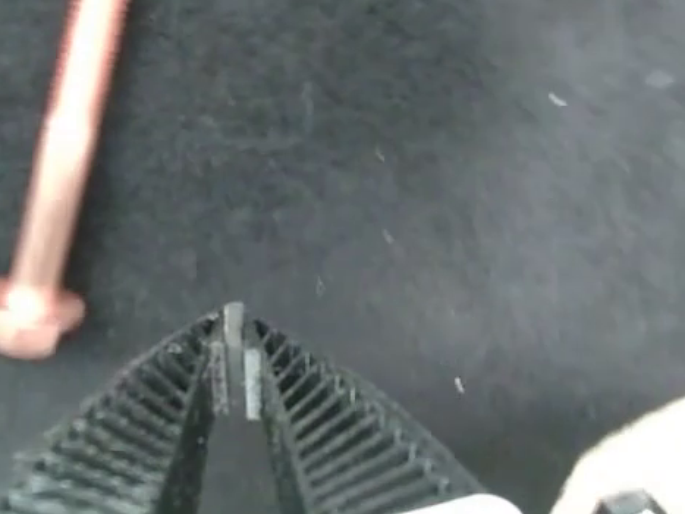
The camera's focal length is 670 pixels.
[request] Distance of the black cloth seen at (503, 116) from the lens?
[reply] Roughly 0.138 m from the viewpoint.
[request] Less than 0.08 m from the camera: is that where the surface at (198, 243) is?
[reply] Nope
[request] What's the z-distance of the copper-coloured flange bolt seen at (50, 174) from the camera?
[reply] Its depth is about 0.123 m.
[request] How far off is the surface at (566, 288) from whoever took this picture?
[reply] Its depth is about 0.154 m.
[request] Order the surface at (653, 329) and the surface at (254, 338) by distance to the camera: which is closest?
[reply] Looks like the surface at (254, 338).
[request] Need to know the nearer one: the surface at (135, 448) or the surface at (607, 253).
[reply] The surface at (135, 448), it seems.
